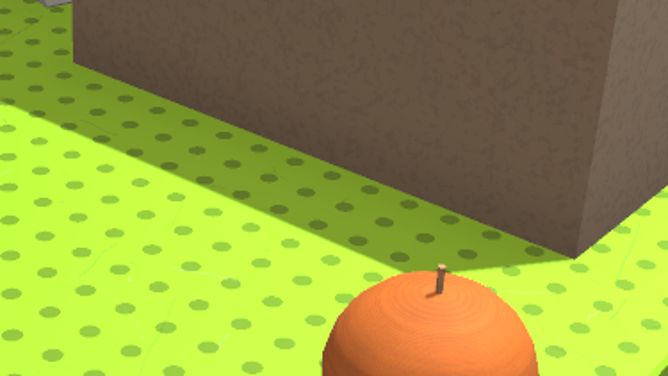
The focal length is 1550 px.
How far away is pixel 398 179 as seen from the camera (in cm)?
71.6

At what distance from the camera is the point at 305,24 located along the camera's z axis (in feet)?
2.346

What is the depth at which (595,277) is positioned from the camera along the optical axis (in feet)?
2.171

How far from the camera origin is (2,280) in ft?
2.060

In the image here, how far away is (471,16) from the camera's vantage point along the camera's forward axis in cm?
66.0

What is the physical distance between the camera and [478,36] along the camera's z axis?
2.170 ft

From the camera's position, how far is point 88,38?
2.646 feet

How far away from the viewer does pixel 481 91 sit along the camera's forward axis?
0.670m

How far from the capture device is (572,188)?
0.661m
